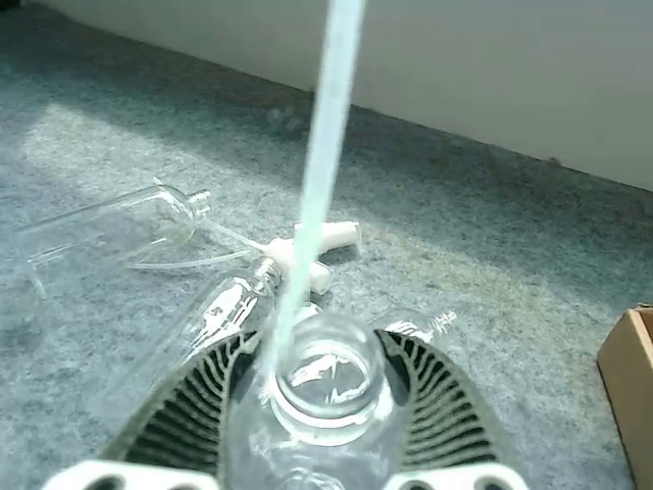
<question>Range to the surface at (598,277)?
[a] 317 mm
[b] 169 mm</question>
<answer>[a] 317 mm</answer>
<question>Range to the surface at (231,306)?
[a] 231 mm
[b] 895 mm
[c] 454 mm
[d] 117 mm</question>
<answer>[a] 231 mm</answer>
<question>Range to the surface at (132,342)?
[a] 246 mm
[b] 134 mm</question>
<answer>[a] 246 mm</answer>
